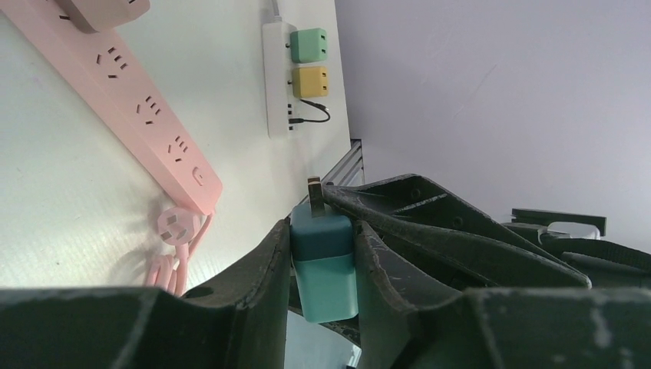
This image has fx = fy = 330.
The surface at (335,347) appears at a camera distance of 0.738m.
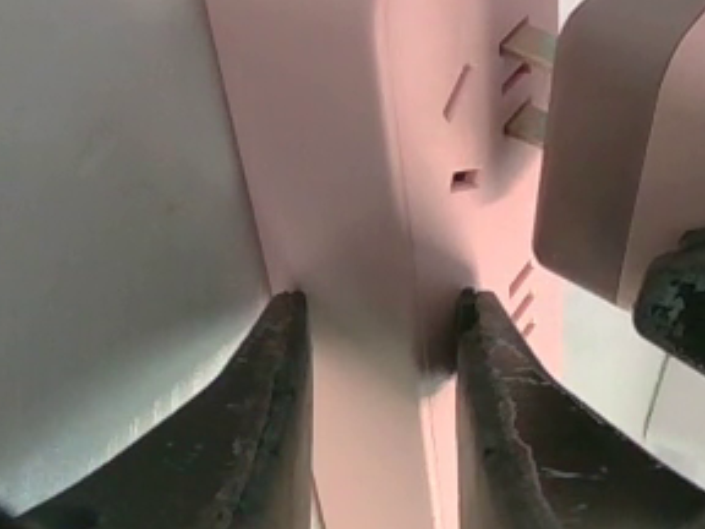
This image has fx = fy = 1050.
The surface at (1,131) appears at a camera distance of 0.106m.
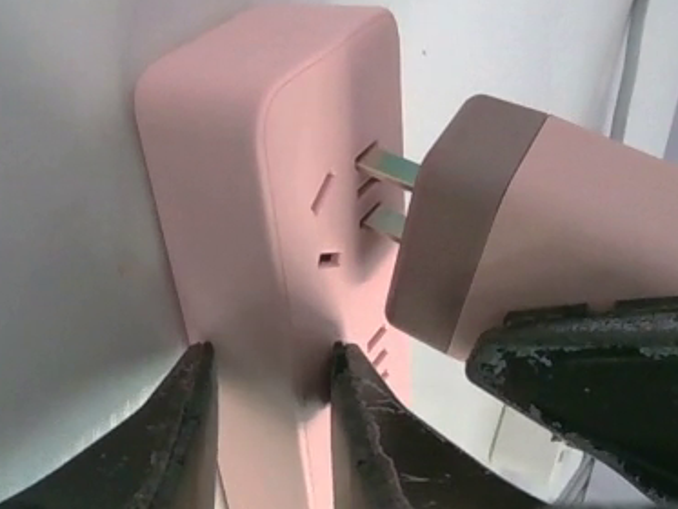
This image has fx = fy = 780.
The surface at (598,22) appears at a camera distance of 0.361m.
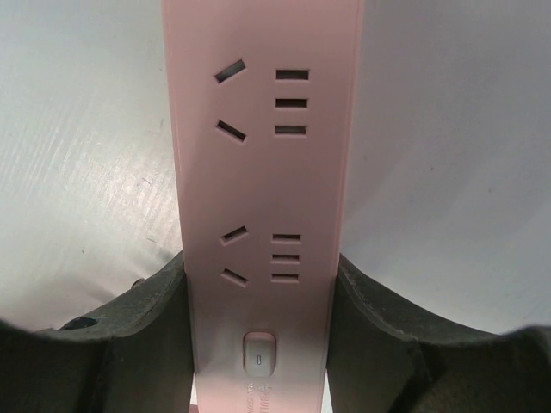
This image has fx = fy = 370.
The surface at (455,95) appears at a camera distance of 0.131m.
